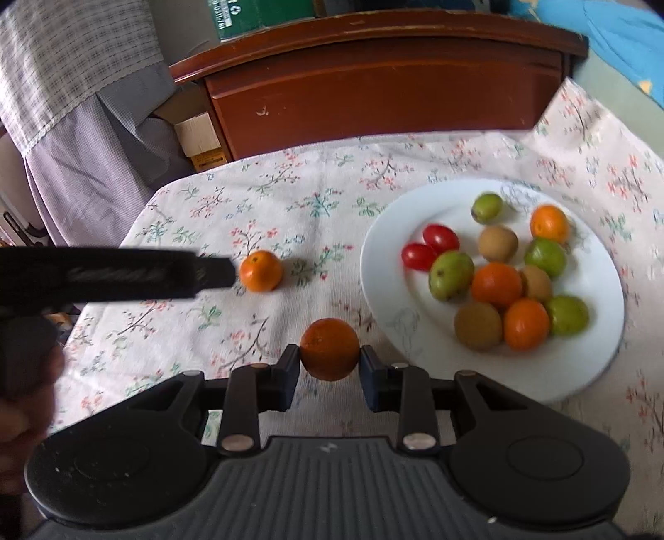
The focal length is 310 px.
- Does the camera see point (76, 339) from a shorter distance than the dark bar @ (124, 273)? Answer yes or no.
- no
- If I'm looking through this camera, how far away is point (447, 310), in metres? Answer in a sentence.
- The camera is separated from point (447, 310) by 0.183 m.
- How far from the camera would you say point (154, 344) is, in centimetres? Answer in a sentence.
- Along the camera's viewing axis, point (154, 344) is 21.8 cm out.
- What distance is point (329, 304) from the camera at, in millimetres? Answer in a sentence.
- In camera coordinates, point (329, 304) has a depth of 214 mm.
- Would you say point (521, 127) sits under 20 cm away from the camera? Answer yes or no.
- no
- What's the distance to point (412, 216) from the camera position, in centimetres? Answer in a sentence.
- Point (412, 216) is at a depth of 24.0 cm.
